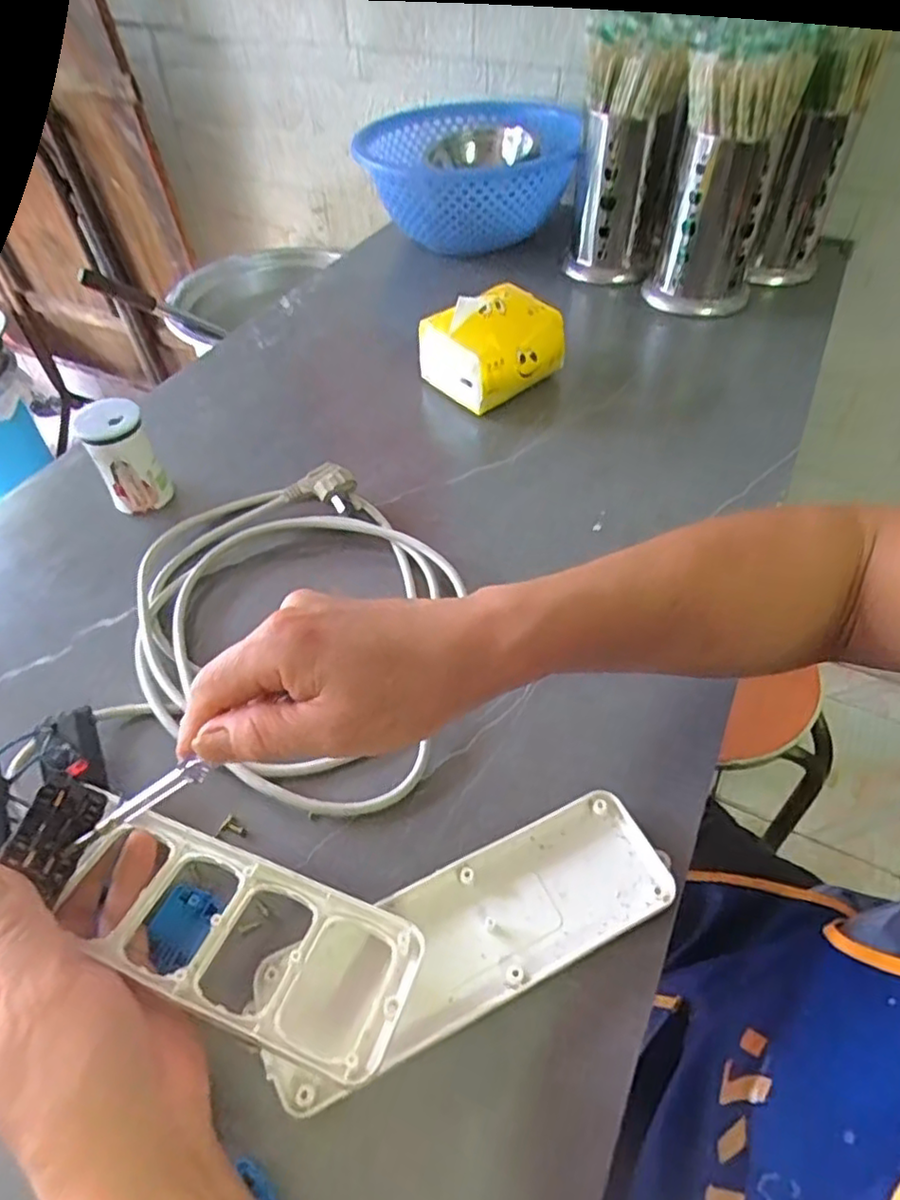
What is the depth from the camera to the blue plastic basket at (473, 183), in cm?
85.7
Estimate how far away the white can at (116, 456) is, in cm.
52.1
